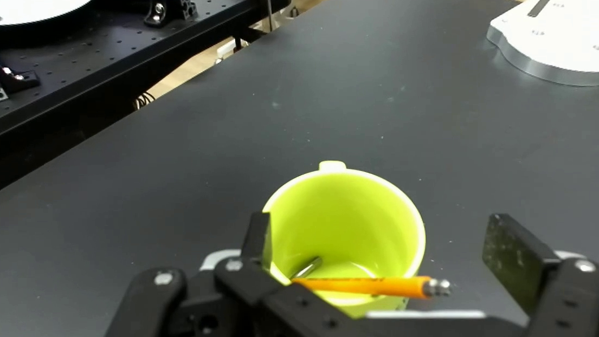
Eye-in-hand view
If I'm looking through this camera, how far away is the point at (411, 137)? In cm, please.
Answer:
39.8
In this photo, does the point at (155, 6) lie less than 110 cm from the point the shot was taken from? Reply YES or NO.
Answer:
YES
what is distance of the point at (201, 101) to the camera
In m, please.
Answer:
0.454
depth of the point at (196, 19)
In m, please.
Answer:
0.538
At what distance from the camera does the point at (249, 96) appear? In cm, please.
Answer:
45.8
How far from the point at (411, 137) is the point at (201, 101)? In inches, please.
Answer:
9.2
